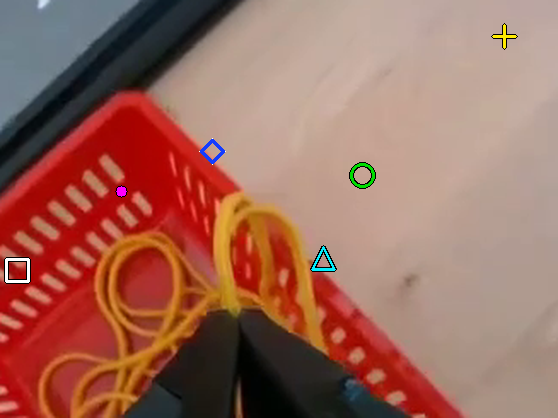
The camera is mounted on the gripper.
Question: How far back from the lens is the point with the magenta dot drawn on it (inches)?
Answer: 7.0 in.

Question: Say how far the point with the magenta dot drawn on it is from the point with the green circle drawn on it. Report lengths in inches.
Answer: 3.3 in.

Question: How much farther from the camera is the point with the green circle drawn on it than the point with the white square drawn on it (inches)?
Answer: 1.5 in.

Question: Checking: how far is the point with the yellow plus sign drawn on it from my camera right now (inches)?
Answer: 8.6 in.

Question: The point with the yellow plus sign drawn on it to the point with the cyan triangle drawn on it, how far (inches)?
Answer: 4.1 in.

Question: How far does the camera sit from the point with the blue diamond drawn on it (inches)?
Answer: 8.3 in.

